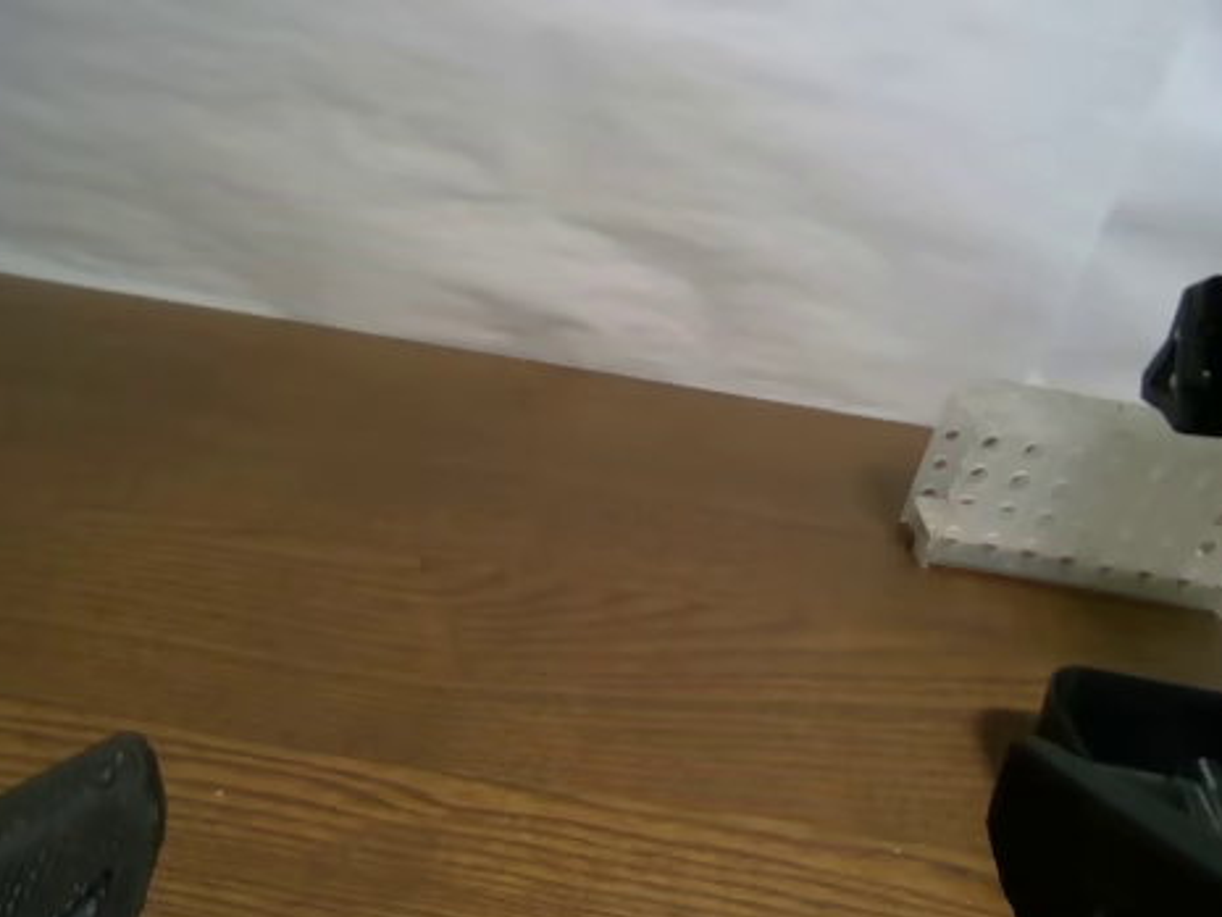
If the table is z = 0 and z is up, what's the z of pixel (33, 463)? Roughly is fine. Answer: Its height is 0 cm.
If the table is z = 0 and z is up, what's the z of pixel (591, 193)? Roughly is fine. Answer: Its height is 13 cm.
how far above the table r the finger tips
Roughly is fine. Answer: The drop is 17 cm.
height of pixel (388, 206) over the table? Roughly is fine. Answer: Its height is 10 cm.
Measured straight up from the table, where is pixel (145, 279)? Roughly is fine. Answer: It's 2 cm up.
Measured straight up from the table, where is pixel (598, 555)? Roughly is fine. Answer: It's 0 cm up.
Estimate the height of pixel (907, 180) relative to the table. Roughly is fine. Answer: Its height is 17 cm.
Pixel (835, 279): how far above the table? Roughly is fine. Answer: Its height is 10 cm.
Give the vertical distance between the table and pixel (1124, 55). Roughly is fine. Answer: Its height is 26 cm.
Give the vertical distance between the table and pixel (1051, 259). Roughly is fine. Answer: It's 13 cm up.
